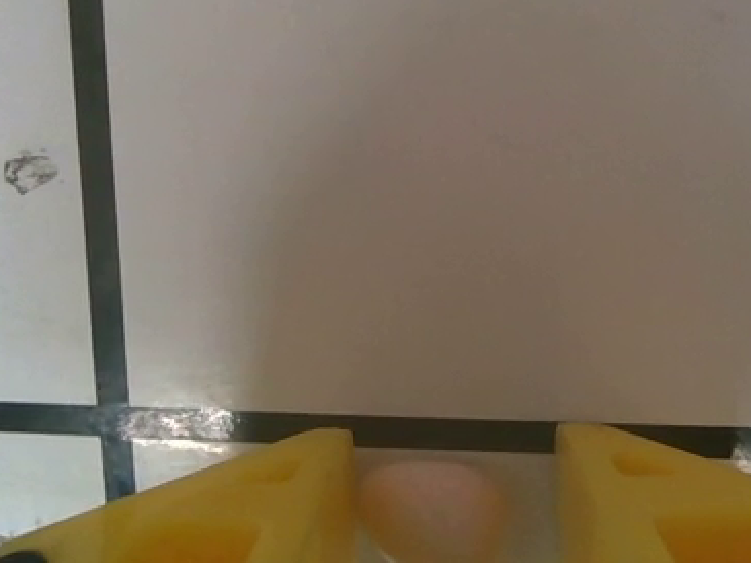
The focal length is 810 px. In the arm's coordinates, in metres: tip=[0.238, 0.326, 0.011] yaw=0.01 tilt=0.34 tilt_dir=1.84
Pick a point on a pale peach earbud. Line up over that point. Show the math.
Pale peach earbud: at (431, 514)
Spot straight below the gripper: (454, 468)
Gap right in the picture: about -0.002 m
Gap up in the picture: about -0.002 m
Picture right, in the arm's axes = (cos(yaw), sin(yaw)) = (cos(0.01), sin(0.01)) = (1.000, 0.010)
Picture up, in the arm's axes = (-sin(yaw), cos(yaw)) = (-0.010, 1.000)
Move = gap right * picture right + gap up * picture up = -0.002 * (1.000, 0.010) + (-0.002) * (-0.010, 1.000) = (-0.002, -0.002) m
New position = tip + move = (0.238, 0.326) + (-0.002, -0.002) = (0.236, 0.324) m
Length of the move = sqrt((-0.002)^2 + (-0.002)^2) = 0.003 m
Lined up already (within 0.02 m)? 0.003 < 0.02, so yes
